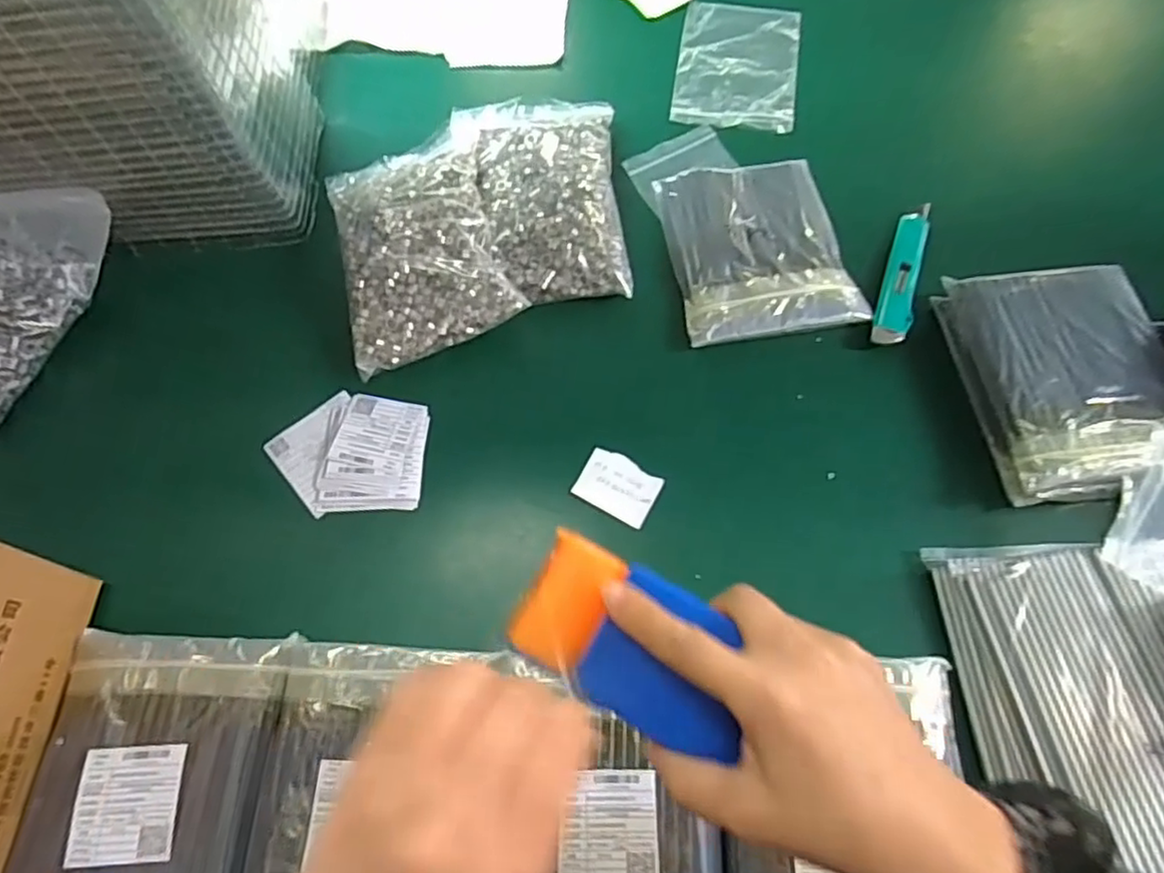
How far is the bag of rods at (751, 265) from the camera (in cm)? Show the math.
Edges: (670, 261), (836, 235)
True size across the line of sight ≈ 14.8 cm
Size in pixels = √((836 − 670)² + (261 − 235)²) = 168 px
Focal length ≈ 670 px
Distance = focal length × true size / size in pixels = 670 × 14.8 / 168 = 59.0 cm
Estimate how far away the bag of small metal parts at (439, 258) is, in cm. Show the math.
Edges: (378, 161), (447, 348)
True size across the line of sight ≈ 17.3 cm
Size in pixels = √((447 − 378)² + (348 − 161)²) = 199 px
Distance = focal length × true size / size in pixels = 670 × 17.3 / 199 = 58.2 cm
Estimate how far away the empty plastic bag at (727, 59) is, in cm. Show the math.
Edges: (677, 62), (797, 74)
True size across the line of sight ≈ 12.7 cm
Size in pixels = √((797 − 677)² + (74 − 62)²) = 121 px
Distance = focal length × true size / size in pixels = 670 × 12.7 / 121 = 70.3 cm
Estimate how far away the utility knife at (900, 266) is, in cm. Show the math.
Edges: (915, 211), (887, 345)
True size across the line of sight ≈ 11.8 cm
Size in pixels = √((915 − 887)² + (345 − 211)²) = 137 px
Distance = focal length × true size / size in pixels = 670 × 11.8 / 137 = 57.7 cm
